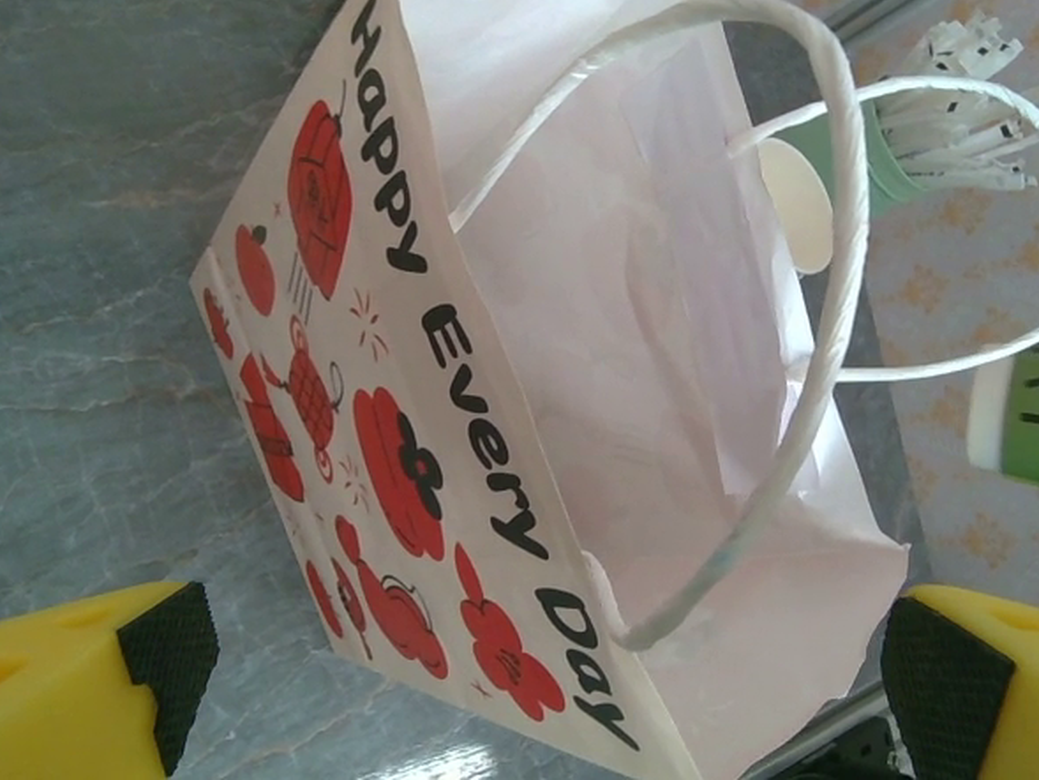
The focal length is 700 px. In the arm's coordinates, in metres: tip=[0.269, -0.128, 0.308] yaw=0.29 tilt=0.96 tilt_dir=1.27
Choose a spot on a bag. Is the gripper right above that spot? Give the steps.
Bag: pixel (515, 419)
Where the gripper would land: (157, 583)
Offset right in the picture ≈ 0.026 m
Offset up in the picture ≈ 0.037 m
Picture right, in the arm's axes = (cos(yaw), sin(yaw)) = (cos(0.29), sin(0.29)) = (0.958, 0.286)
Picture up, in the arm's axes = (-sin(yaw), cos(yaw)) = (-0.286, 0.958)
Move = offset right × picture right + offset up × picture up = 0.026 × (0.958, 0.286) + 0.037 × (-0.286, 0.958) = (0.014, 0.043) m
Goal = tip + move = (0.269, -0.128) + (0.014, 0.043) = (0.283, -0.085) m
Length of the move = √(0.014² + 0.043²) = 0.045 m
Lined up (within 0.02 m)? 0.045 ≥ 0.02, so no
